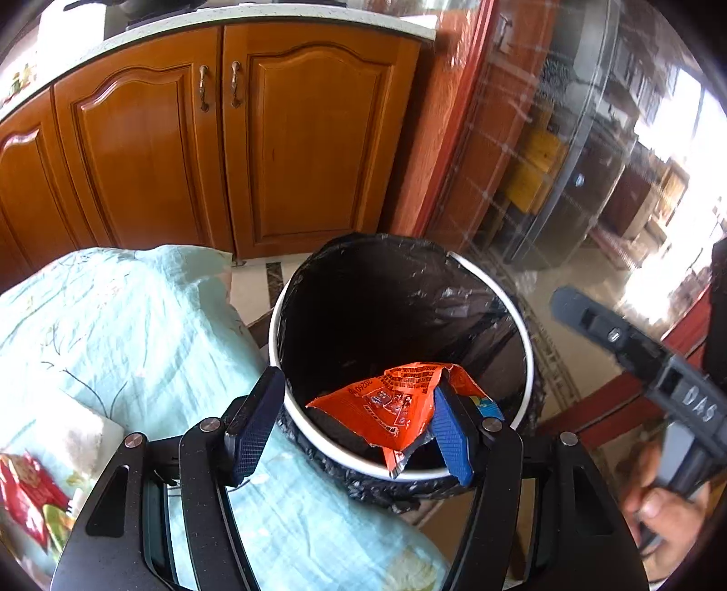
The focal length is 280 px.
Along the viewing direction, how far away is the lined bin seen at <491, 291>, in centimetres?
23.2
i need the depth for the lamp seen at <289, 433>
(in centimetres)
Not visible
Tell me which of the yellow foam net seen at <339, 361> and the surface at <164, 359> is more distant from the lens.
No yellow foam net visible
